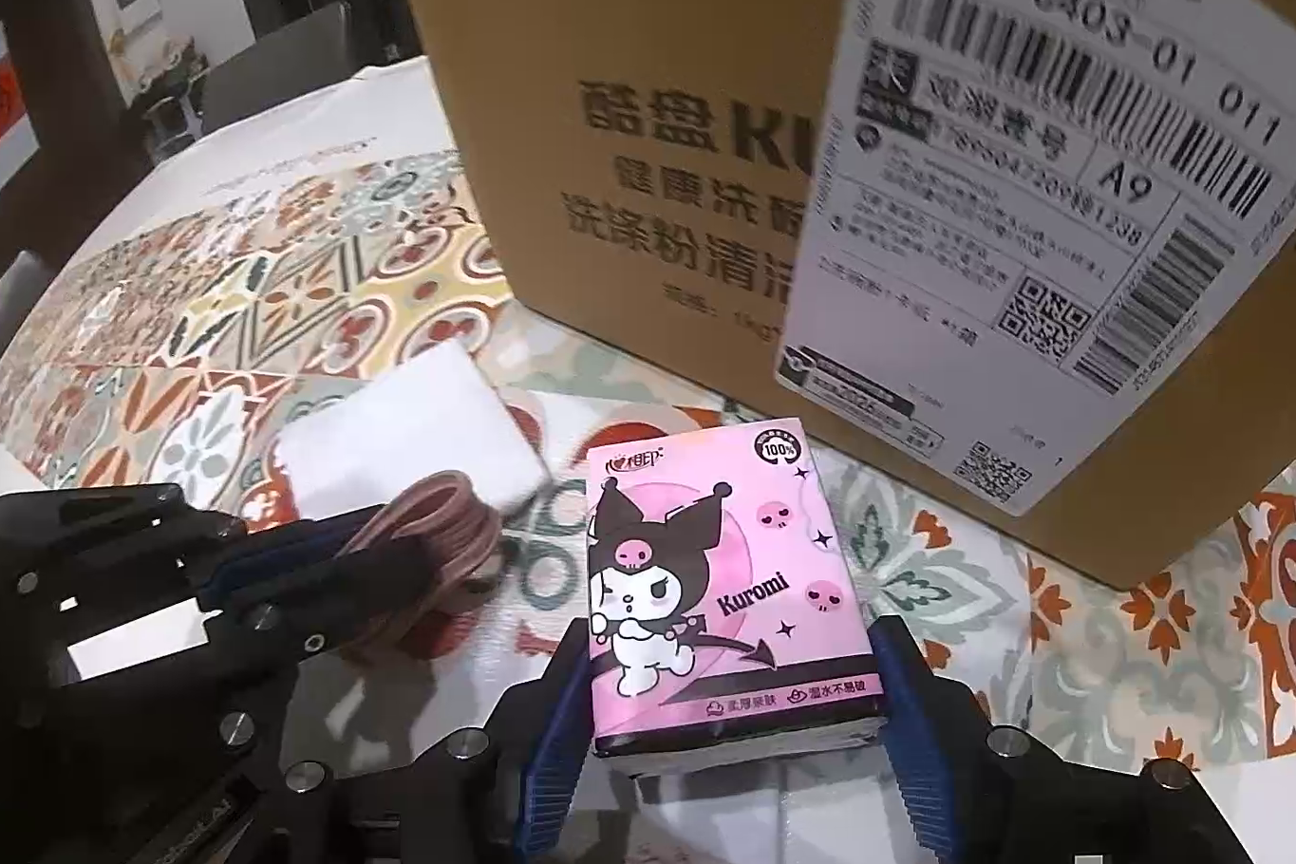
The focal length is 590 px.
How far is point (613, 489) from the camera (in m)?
0.121
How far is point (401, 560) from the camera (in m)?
0.117
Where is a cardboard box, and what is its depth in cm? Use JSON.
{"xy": [689, 136], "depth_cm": 10.0}
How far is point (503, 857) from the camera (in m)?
0.062
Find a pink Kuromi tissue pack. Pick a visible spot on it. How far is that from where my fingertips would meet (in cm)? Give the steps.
Where the fingertips would meet: pixel (739, 637), depth ≈ 12.9 cm
Pink Kuromi tissue pack: pixel (718, 582), depth ≈ 10.6 cm
Forward = object depth − fingertip depth = 10.6 − 12.9 = -2.3 cm
Right of the fingertips ≈ -0.4 cm
Down from the fingertips ≈ -1.7 cm
Straight-line distance = √(forward² + right² + down²) = √((-2.3)² + (-0.4)² + (-1.7)²) = 2.9 cm
